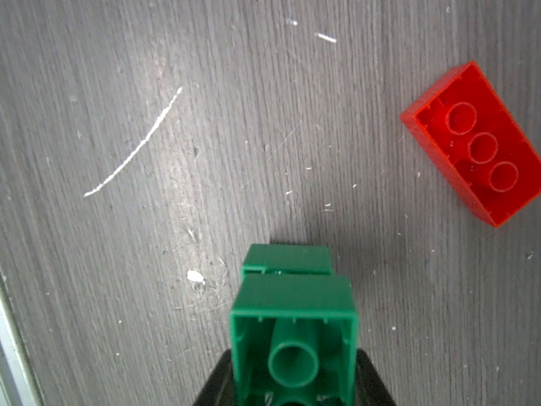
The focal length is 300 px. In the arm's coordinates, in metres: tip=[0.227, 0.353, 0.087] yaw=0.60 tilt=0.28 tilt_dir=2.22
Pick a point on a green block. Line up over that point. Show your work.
Green block: at (293, 315)
Where the gripper would land: (303, 364)
Gap right in the picture ≈ -0.003 m
Gap up in the picture ≈ 0.026 m
Picture right, in the arm's axes = (cos(yaw), sin(yaw)) = (cos(0.60), sin(0.60)) = (0.825, 0.565)
Picture up, in the arm's axes = (-sin(yaw), cos(yaw)) = (-0.565, 0.825)
Move = gap right · picture right + gap up · picture up = -0.003 · (0.825, 0.565) + 0.026 · (-0.565, 0.825) = (-0.017, 0.020) m
New position = tip + move = (0.227, 0.353) + (-0.017, 0.020) = (0.210, 0.373) m
Distance to move = √((-0.017)² + 0.020²) = 0.026 m
Lined up before moving (within 0.02 m)? 0.026 ≥ 0.02, so no
